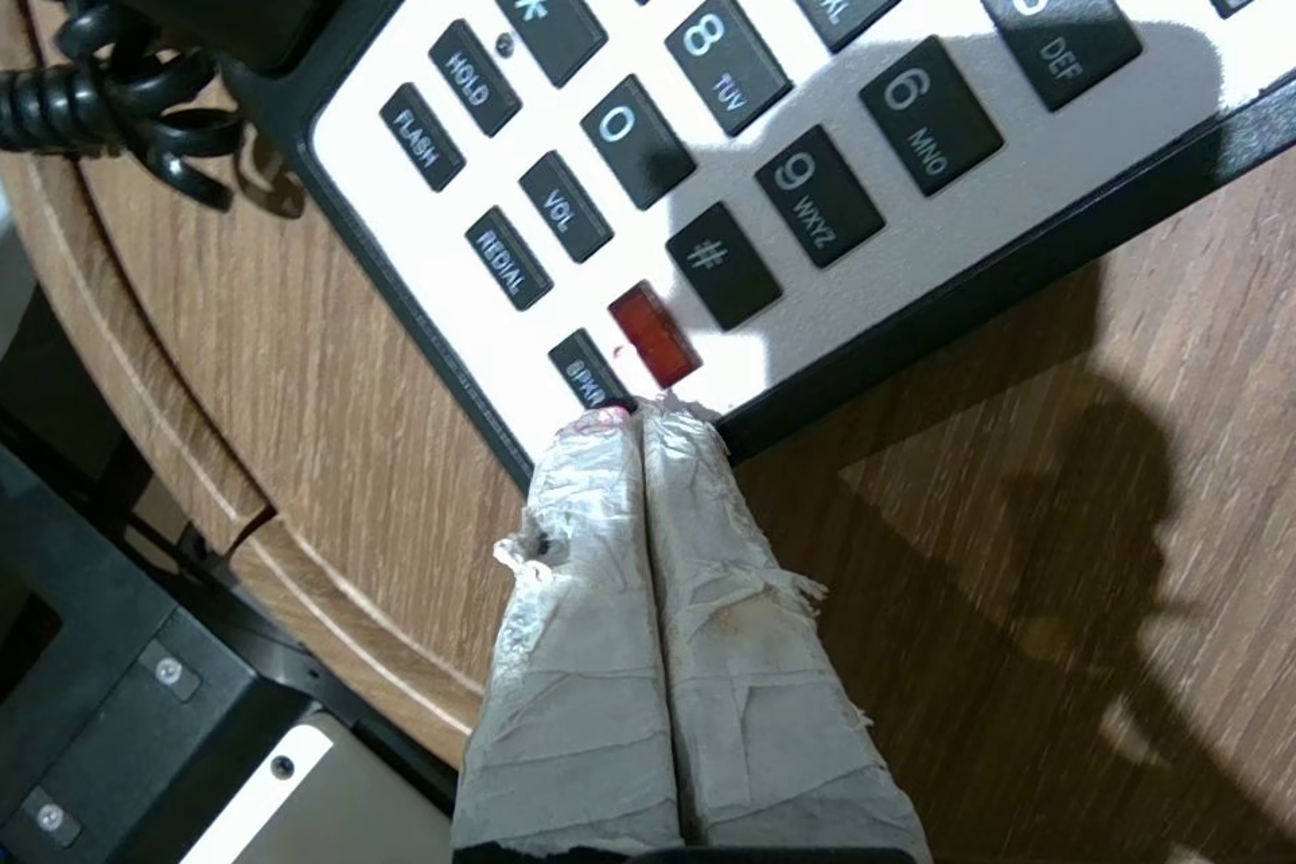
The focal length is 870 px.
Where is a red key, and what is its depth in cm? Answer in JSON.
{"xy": [656, 334], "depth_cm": 12.5}
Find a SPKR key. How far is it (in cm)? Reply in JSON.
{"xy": [587, 377], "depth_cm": 13.4}
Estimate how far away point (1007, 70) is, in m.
0.095
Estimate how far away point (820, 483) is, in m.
0.162
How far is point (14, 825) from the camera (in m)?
0.396
